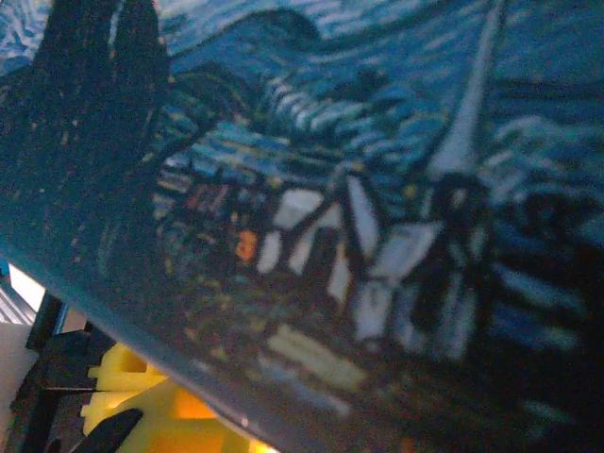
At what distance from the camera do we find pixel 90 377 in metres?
0.118

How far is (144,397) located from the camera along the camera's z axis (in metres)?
0.067

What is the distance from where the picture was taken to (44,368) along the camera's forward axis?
0.121 meters

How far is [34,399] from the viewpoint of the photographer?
0.116 metres

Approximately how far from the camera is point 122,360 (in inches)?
4.77
